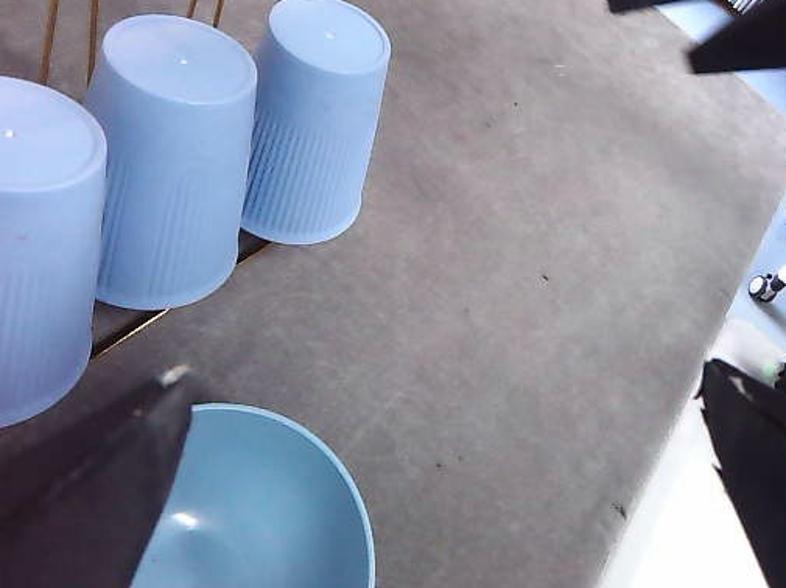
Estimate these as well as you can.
Input: gap between jaw tips and the bowl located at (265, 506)? Answer in a sentence.
Output: Distance from the claw tips to the bowl is estimated at 22.0 cm.
